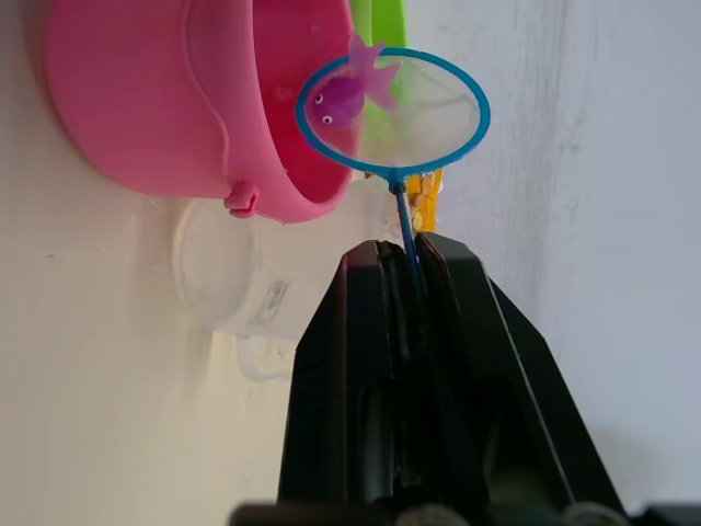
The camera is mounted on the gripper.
<question>Now find how far the magenta-pink fish located at (341,98) is from the spot at (409,168). Reply in plain English.</question>
<answer>From the spot at (409,168) to the magenta-pink fish located at (341,98) it is 0.033 meters.</answer>
<question>What distance is the spot at (193,258) from the camera at? Reply in plain English.</question>
<answer>The distance from the camera to the spot at (193,258) is 0.235 meters.</answer>
<question>Range to the magenta-pink fish located at (341,98)? Reply in plain English.</question>
<answer>The image puts the magenta-pink fish located at (341,98) at a depth of 0.144 meters.</answer>
<question>Tell me how far into the scene the spot at (491,213) sits, measured from the camera. Reply in plain English.</question>
<answer>Seen from the camera, the spot at (491,213) lies at a depth of 0.718 meters.</answer>
<question>Is the distance from the camera to the spot at (173,219) smaller than the distance from the camera to the spot at (446,112)?</question>
<answer>No.</answer>
